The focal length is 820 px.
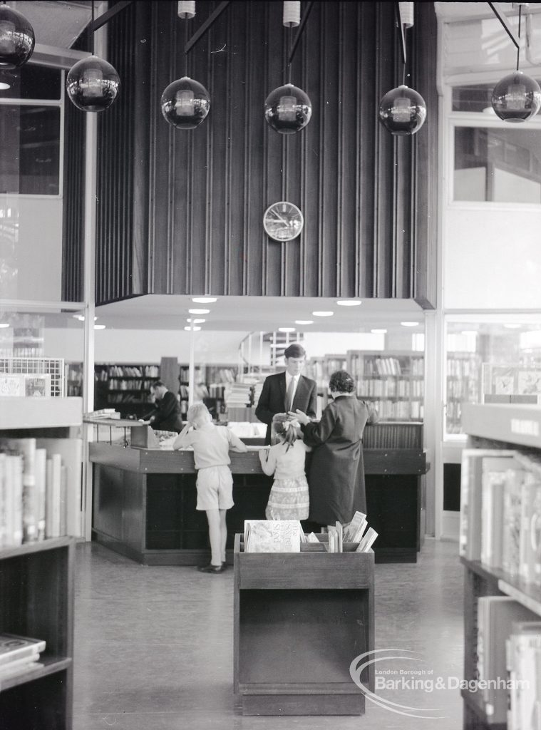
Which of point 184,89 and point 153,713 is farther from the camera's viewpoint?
point 184,89

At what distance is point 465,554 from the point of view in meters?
2.71

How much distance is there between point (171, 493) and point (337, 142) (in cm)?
364

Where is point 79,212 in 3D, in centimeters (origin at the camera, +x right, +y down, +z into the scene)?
(-206, -164, 888)

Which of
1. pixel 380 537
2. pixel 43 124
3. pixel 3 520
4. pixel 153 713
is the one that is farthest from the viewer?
pixel 43 124

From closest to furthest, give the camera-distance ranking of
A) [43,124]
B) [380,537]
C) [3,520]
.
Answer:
[3,520] → [380,537] → [43,124]

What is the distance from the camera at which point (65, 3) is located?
8.53m

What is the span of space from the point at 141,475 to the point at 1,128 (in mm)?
4622

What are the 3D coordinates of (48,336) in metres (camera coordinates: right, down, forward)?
(-2.46, -0.32, 9.12)

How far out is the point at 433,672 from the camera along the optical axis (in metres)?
4.54

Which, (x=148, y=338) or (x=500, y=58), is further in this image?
(x=148, y=338)

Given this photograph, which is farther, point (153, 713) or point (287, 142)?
point (287, 142)

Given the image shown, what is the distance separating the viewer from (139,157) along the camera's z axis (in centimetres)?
773

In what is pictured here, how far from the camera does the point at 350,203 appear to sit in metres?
7.86

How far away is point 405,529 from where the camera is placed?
24.6 ft

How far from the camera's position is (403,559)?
24.4 feet

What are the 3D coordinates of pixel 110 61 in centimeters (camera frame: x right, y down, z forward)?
(-162, -309, 838)

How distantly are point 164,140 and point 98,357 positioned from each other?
11.2 ft

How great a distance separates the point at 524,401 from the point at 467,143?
15.0ft

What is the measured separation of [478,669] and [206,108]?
11.1 feet

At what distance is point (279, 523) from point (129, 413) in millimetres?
9235

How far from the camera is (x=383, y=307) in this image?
28.7ft

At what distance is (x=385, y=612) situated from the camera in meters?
5.70
